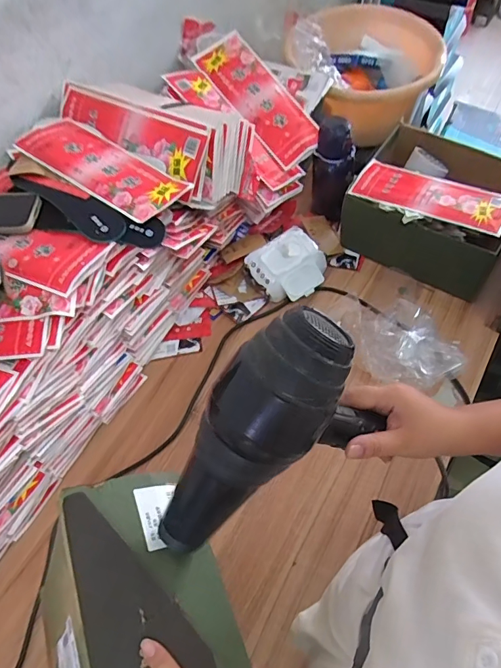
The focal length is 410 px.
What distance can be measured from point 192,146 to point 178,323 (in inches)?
12.10

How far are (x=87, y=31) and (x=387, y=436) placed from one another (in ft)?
3.126

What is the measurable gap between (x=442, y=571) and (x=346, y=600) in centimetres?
18.5

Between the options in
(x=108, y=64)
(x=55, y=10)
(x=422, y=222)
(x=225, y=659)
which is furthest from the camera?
(x=108, y=64)

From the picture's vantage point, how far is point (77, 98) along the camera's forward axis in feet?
3.044

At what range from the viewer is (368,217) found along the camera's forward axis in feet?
2.917

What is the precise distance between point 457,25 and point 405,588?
97.39 inches

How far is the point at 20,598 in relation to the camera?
0.616 metres

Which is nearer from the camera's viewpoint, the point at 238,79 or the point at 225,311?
the point at 225,311

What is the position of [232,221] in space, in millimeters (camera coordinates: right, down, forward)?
(-24, -209, 971)

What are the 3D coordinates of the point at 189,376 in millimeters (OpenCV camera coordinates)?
(-113, 101, 852)

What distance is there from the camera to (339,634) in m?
0.334

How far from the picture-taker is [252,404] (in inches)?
10.95

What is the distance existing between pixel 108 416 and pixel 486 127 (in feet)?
6.206

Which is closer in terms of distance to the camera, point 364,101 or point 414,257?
point 414,257

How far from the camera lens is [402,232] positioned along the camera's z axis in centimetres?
84.7

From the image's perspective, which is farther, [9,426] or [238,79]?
[238,79]

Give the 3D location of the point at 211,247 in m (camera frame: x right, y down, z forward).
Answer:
(-0.067, -0.153, 0.947)

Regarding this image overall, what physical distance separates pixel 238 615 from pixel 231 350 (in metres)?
0.498

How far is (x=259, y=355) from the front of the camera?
0.282m

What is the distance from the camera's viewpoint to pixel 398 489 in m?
0.627

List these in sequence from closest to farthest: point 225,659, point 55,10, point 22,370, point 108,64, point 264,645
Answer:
point 225,659 → point 264,645 → point 22,370 → point 55,10 → point 108,64

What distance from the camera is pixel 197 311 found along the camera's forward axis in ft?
3.041
